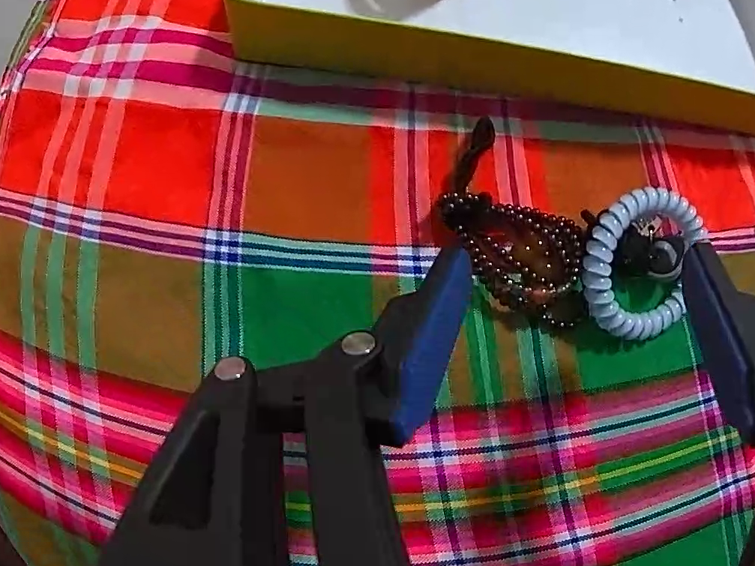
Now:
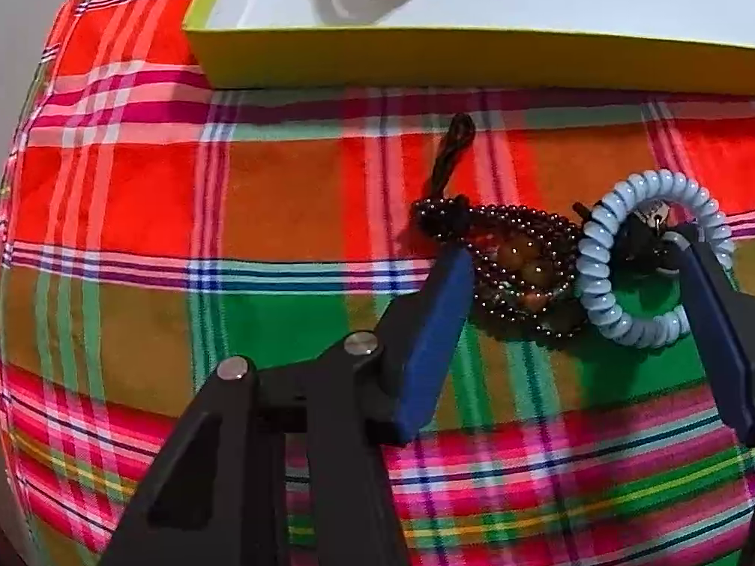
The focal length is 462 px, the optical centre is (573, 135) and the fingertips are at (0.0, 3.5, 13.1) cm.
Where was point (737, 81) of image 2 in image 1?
[719, 116]
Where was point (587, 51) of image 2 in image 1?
[597, 75]
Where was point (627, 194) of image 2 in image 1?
[631, 205]
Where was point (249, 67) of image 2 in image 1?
[278, 43]
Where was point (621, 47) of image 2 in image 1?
[626, 75]
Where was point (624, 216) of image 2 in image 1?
[627, 224]
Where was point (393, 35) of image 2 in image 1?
[425, 35]
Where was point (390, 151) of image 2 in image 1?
[417, 143]
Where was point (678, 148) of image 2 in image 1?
[667, 169]
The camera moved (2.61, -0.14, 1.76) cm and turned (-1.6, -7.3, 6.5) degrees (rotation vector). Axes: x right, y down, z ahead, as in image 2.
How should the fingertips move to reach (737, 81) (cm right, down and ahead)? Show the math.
In image 1: (719, 116)
Lens distortion: small
Without the rotation = (719, 116) rotated by (1.6, 7.3, -6.5) degrees = (783, 81)
Shift in x = 783 − 737 = 46 px
Pixels from centre = 783 − 573 = 210 px
Depth = (focal length × move right − pixels from centre × move ahead) / shift = (462 × 2.61 − 210 × 1.76) / 46 = (1205.82 − 369.6) / 46 = 836.22 / 46 = 18.2 cm
Right of the camera ≈ 6.8 cm
Down from the camera ≈ -2.2 cm
From the fingertips = (right, down, depth) − fingertips = (6.8, -2.2, 18.2) − (0.0, 3.5, 13.1) = (6.8, -5.7, 5.1) cm
Between the fingers? no
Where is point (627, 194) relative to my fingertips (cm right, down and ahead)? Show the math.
In image 1: (631, 205)
Lens distortion: small
Without the rotation = (631, 205) rotated by (1.6, 7.3, -6.5) degrees = (699, 183)
Shift in x = 699 − 627 = 72 px
Pixels from centre = 699 − 573 = 126 px
Depth = (focal length × move right − pixels from centre × move ahead) / shift = (462 × 2.61 − 126 × 1.76) / 72 = (1205.82 − 221.76) / 72 = 984.06 / 72 = 13.7 cm
Right of the camera = (x − centre x) × depth / focal length = (627 − 573) × 13.7 / 462 = 1.6 cm
Down from the camera = (y − centre y) × depth / focal length = (194 − 135) × 13.7 / 462 = 1.7 cm
From the fingertips = (right, down, depth) − fingertips = (1.6, 1.7, 13.7) − (0.0, 3.5, 13.1) = (1.6, -1.8, 0.6) cm
Between the fingers? maybe
